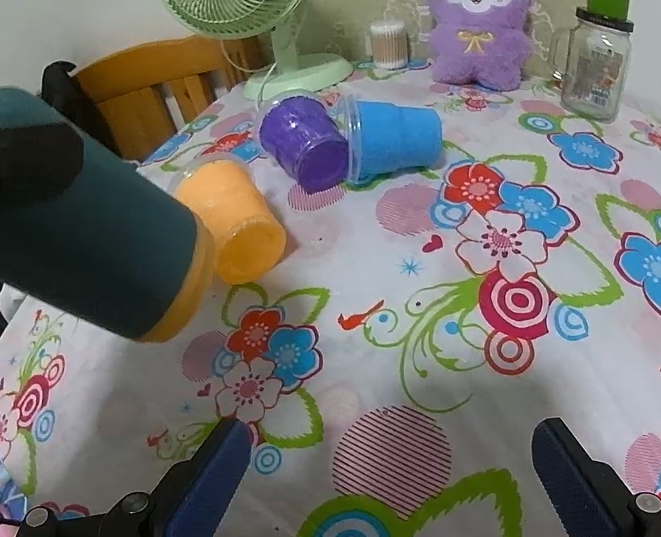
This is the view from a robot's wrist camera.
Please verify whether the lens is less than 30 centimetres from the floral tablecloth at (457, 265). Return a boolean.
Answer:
True
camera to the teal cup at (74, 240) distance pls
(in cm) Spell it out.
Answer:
Nine centimetres
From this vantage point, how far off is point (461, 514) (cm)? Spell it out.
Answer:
Fourteen centimetres
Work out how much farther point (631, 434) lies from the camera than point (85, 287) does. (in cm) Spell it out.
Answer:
Four centimetres
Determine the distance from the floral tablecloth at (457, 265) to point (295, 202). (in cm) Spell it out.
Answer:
Fifteen centimetres
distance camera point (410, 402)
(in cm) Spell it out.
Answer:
Nineteen centimetres
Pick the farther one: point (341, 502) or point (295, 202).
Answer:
Point (295, 202)
